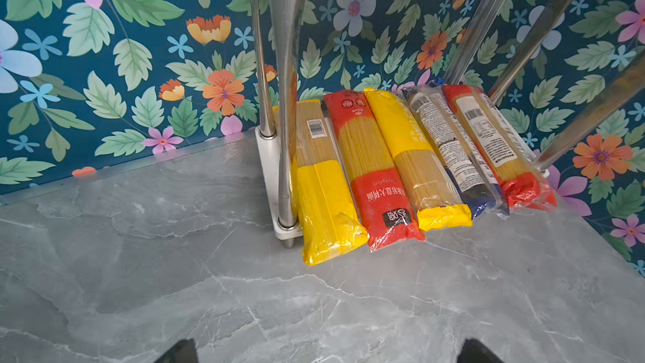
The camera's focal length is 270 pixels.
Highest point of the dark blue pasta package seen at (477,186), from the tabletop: 11 centimetres.
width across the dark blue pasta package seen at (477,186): 6 centimetres.
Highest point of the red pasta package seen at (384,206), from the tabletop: 10 centimetres.
